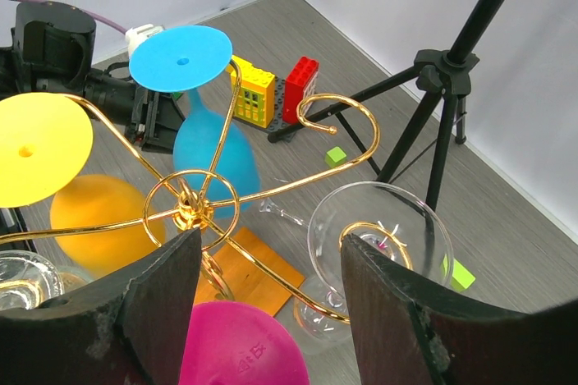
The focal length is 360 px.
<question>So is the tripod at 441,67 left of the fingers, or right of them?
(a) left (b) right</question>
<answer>(b) right</answer>
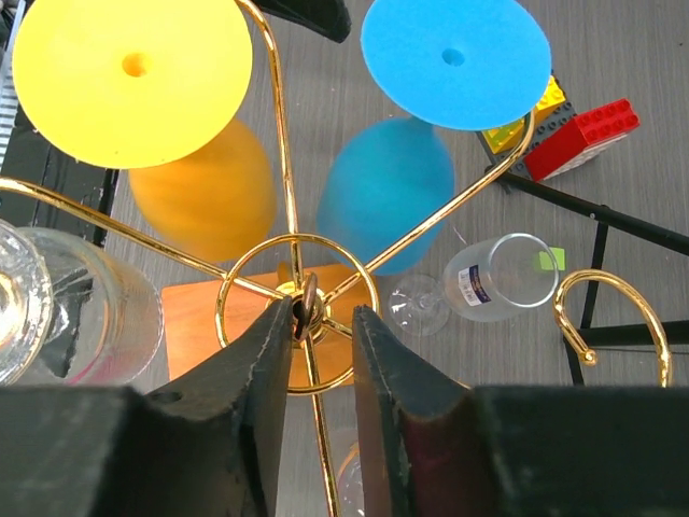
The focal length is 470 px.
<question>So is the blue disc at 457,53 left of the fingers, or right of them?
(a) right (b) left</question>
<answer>(a) right</answer>
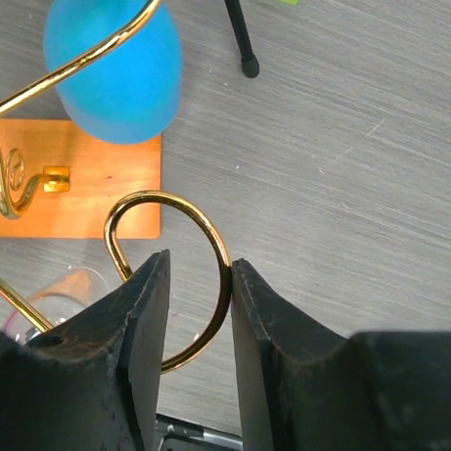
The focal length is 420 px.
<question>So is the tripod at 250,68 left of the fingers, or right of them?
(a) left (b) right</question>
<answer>(b) right</answer>
